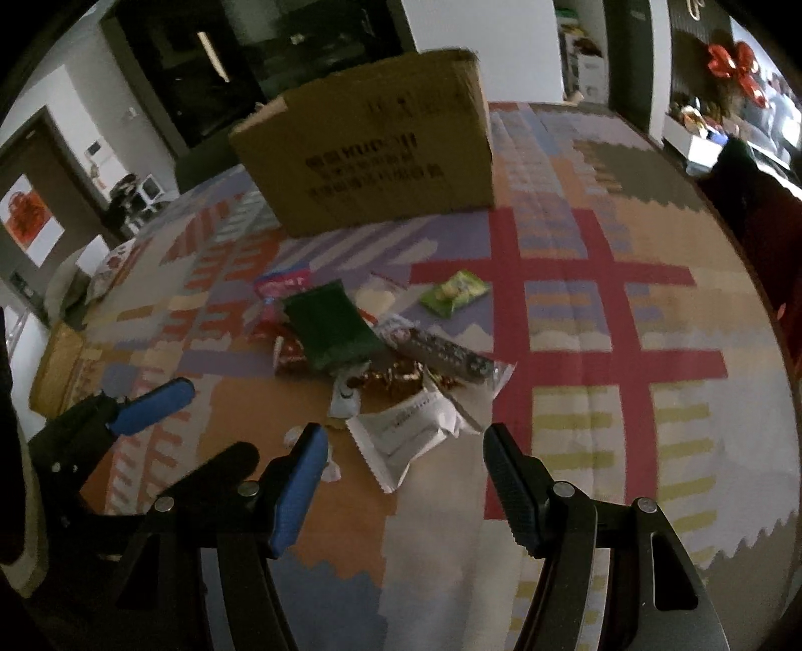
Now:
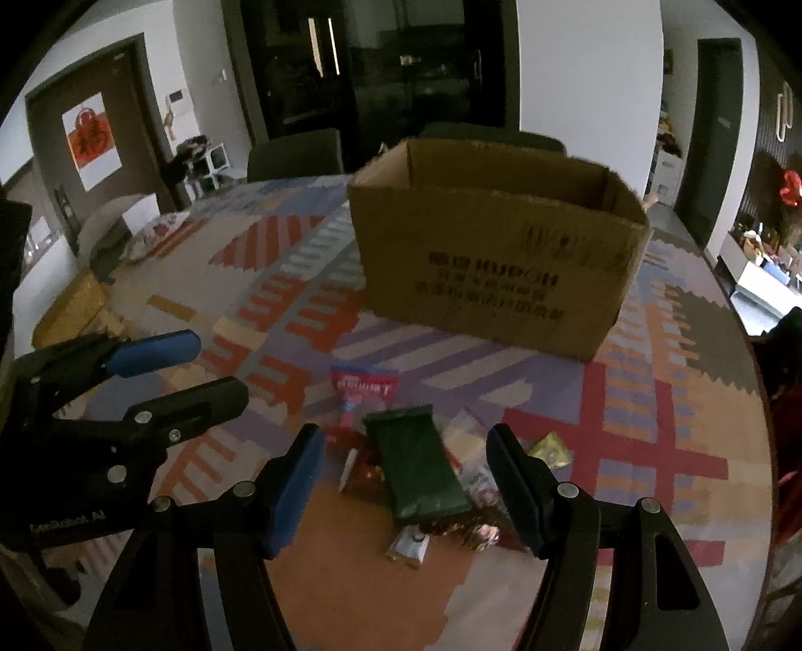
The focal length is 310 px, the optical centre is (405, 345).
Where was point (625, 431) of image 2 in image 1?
[547, 254]
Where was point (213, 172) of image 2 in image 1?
[150, 202]
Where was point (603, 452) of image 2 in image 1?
[526, 276]
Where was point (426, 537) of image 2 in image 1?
[355, 392]
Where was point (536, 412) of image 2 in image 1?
[443, 258]
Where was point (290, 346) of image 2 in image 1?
[228, 290]
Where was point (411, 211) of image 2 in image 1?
[278, 133]
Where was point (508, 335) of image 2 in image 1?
[403, 208]
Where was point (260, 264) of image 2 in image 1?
[199, 246]
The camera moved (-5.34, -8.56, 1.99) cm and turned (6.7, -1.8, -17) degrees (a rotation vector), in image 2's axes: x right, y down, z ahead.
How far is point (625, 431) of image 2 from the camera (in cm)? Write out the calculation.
Same point in image 1: (547, 254)
Lens distortion: too large to triangulate
Depth by eye: about 21.2 cm
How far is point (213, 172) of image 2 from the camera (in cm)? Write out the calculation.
Same point in image 1: (150, 202)
Lens distortion: too large to triangulate
Depth by eye: about 151.7 cm
